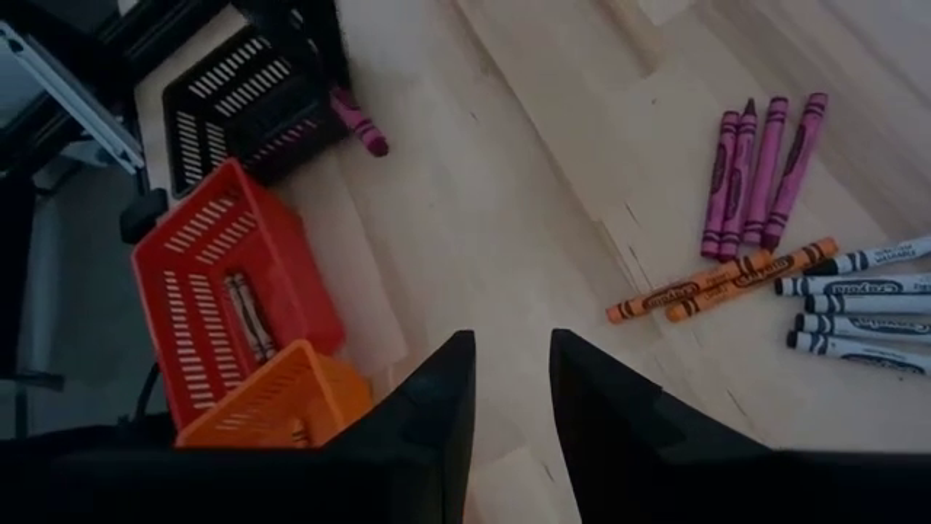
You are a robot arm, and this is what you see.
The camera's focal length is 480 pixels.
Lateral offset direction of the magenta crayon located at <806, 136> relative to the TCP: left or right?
Right
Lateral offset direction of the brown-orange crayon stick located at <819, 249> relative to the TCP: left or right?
Right
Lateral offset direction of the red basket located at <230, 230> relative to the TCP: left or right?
Left
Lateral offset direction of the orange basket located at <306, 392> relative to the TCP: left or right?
Left
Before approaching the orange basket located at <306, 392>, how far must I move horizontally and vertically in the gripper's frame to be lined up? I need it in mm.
Left: 114 mm, down: 127 mm
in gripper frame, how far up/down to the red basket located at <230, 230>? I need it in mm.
Down: 48 mm
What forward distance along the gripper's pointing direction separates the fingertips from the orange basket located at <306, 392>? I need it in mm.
158 mm
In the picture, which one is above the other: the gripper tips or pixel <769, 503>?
The gripper tips
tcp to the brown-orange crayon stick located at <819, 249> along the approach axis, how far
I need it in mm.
117 mm
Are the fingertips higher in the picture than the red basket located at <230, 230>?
No
